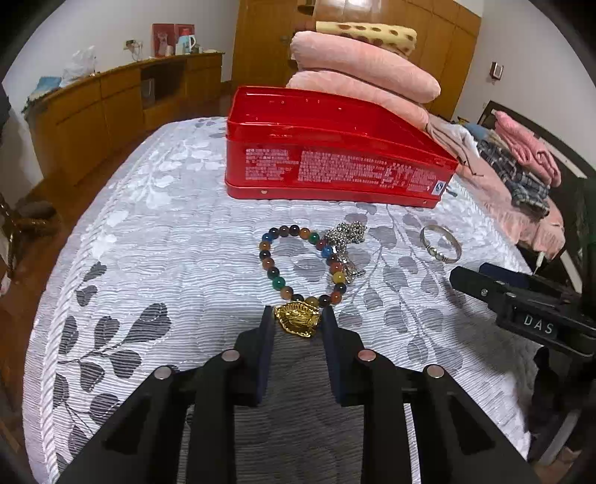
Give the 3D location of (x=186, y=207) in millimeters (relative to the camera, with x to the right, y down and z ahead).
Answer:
(-94, -39, 174)

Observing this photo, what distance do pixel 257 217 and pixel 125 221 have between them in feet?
0.38

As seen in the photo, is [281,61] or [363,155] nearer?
[363,155]

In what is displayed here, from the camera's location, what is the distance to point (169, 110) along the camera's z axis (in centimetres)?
138.4

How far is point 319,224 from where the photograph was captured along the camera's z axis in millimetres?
185

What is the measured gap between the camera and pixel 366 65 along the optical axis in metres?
0.63

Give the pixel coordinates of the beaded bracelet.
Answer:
(298, 260)

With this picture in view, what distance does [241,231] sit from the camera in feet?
0.55

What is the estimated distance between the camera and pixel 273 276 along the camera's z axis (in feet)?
0.46

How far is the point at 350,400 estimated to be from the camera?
65 millimetres

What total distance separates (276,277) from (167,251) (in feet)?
0.26

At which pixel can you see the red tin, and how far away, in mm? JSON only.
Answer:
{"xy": [328, 156], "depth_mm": 173}

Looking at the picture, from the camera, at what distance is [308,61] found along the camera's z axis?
0.69 metres

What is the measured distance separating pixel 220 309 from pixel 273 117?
332mm

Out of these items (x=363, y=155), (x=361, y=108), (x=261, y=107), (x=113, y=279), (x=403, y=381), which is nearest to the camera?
(x=403, y=381)

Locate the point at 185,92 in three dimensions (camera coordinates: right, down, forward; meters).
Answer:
(-1.038, -1.487, 1.523)

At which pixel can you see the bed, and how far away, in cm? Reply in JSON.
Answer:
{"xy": [167, 242], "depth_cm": 14.7}

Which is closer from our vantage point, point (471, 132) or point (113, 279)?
point (113, 279)

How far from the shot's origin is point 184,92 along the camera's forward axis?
4.997 feet

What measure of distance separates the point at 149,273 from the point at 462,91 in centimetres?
391.8
